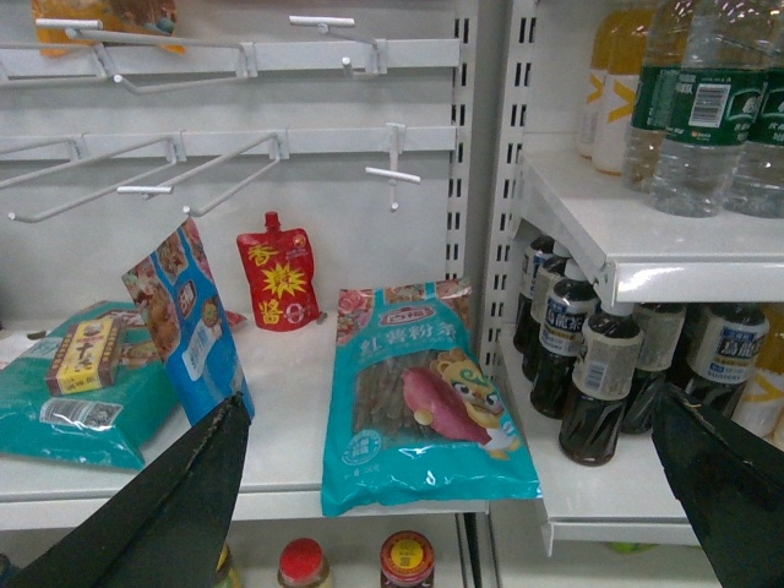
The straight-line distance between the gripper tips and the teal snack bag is 429mm.
